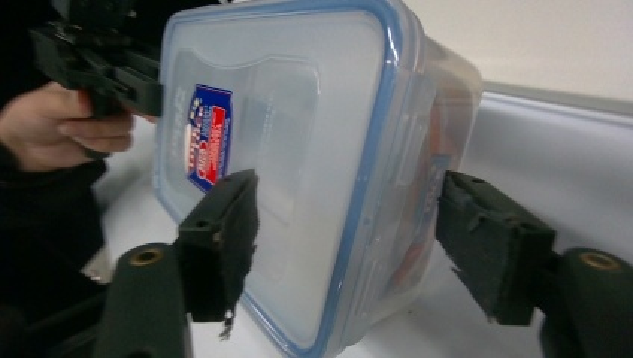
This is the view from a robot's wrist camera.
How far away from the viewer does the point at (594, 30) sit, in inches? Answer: Roughly 6.2 in from the viewpoint.
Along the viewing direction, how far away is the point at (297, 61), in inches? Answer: The camera is 3.9 in from the point at (297, 61).
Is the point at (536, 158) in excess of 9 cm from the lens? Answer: Yep
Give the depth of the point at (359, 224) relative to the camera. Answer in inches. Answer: It's about 3.9 in away.
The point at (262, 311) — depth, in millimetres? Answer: 138 mm or so.
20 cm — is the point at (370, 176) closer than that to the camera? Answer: Yep
